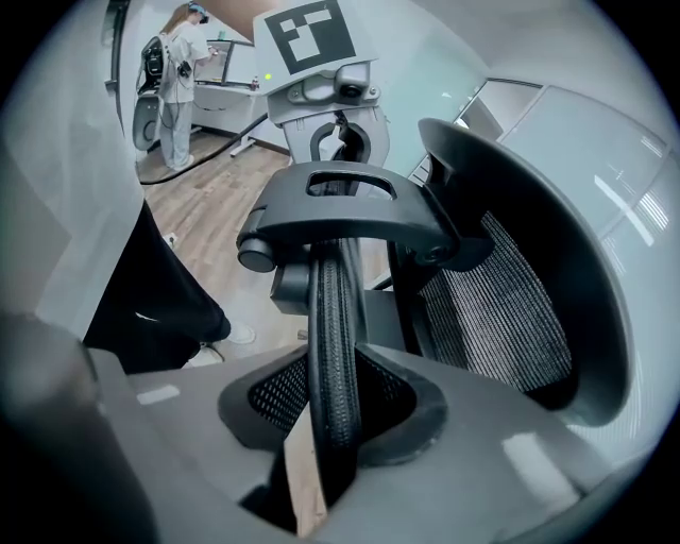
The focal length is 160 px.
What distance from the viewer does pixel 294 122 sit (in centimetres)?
11.2

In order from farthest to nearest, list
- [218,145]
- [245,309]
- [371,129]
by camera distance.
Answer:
[218,145] → [245,309] → [371,129]

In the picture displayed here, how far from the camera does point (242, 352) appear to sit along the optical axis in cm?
83.9

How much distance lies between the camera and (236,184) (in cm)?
147.1

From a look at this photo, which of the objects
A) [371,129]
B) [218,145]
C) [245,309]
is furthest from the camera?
[218,145]

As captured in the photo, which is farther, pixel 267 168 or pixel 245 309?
pixel 267 168

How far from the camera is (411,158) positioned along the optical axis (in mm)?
2267

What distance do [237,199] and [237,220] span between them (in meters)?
0.311

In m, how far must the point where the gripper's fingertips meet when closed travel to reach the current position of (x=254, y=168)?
2.401

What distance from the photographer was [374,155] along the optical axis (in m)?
0.136

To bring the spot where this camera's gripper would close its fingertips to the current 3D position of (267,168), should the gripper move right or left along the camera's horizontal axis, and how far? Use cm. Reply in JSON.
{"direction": "left", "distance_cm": 97.2}

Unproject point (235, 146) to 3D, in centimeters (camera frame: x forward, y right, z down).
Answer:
(182.6, -159.0, -188.6)

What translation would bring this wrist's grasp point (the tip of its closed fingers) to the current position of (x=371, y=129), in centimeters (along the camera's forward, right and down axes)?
(1.4, 3.6, -18.5)

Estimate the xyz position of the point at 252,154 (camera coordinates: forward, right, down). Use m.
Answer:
(1.880, -1.279, -1.687)

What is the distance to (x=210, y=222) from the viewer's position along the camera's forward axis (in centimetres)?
113.2

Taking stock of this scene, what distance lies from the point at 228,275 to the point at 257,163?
1.735m

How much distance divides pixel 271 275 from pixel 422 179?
3395 mm

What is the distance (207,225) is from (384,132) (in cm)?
153.6

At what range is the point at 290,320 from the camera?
108.0 centimetres

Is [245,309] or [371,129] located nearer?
[371,129]

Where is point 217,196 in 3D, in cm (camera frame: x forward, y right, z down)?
(128.6, -121.7, -73.5)

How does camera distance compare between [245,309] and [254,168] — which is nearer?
[245,309]

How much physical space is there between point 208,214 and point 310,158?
5.190ft

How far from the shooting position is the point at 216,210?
1.209m

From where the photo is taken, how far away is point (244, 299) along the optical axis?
100.1 cm

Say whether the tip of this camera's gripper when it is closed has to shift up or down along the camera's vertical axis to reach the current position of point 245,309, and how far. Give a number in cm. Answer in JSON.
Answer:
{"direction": "down", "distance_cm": 21.2}

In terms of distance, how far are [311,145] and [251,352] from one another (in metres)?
1.108
